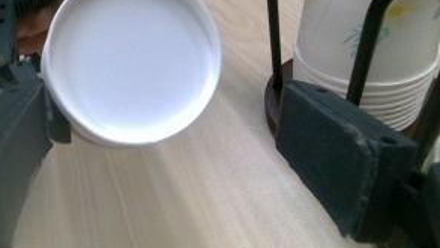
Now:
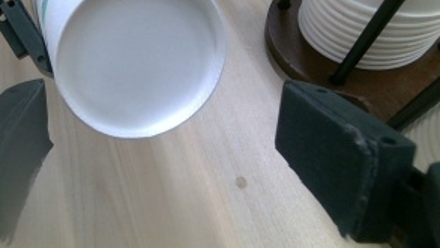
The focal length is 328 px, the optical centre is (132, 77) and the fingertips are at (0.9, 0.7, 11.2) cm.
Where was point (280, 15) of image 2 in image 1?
[275, 96]
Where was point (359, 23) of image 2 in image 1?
[341, 95]
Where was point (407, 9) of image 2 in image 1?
[378, 79]
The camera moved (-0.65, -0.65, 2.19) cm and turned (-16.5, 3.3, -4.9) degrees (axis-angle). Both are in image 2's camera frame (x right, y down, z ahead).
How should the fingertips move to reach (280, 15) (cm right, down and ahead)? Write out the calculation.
Match in image 1: (275, 96)
Lens distortion: small
Corrected for the turn = (275, 96) rotated by (16.5, -3.3, 4.9) degrees = (257, 12)
Parallax in x = 257 - 280 = -23 px
Pixels from centre = 257 - 132 = 125 px
Depth = (focal length * move right - pixels from centre * move ahead) / parallax = (328 * (-0.65) - 125 * 2.19) / (-23) = (-213.2 - 273.75) / (-23) = -486.95 / (-23) = 21.2 cm
Right of the camera = (x - centre x) * depth / focal length = (280 - 132) * 21.2 / 328 = 9.6 cm
Down from the camera = (y - centre y) * depth / focal length = (15 - 77) * 21.2 / 328 = -4.0 cm
From the fingertips = (right, down, depth) - fingertips = (9.6, -4.0, 21.2) - (0.9, 0.7, 11.2) = (8.7, -4.7, 10.0) cm
Would closing now pinch that exact spot? no
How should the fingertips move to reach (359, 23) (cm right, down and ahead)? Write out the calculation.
Match in image 1: (341, 95)
Lens distortion: small
Corrected for the turn = (341, 95) rotated by (16.5, -3.3, 4.9) degrees = (321, 17)
Parallax in x = 321 - 359 = -38 px
Pixels from centre = 321 - 132 = 189 px
Depth = (focal length * move right - pixels from centre * move ahead) / parallax = (328 * (-0.65) - 189 * 2.19) / (-38) = (-213.2 - 413.91) / (-38) = -627.11 / (-38) = 16.5 cm
Right of the camera = (x - centre x) * depth / focal length = (359 - 132) * 16.5 / 328 = 11.4 cm
Down from the camera = (y - centre y) * depth / focal length = (23 - 77) * 16.5 / 328 = -2.7 cm
From the fingertips = (right, down, depth) - fingertips = (11.4, -2.7, 16.5) - (0.9, 0.7, 11.2) = (10.5, -3.4, 5.3) cm
Would closing now pinch that exact spot? no
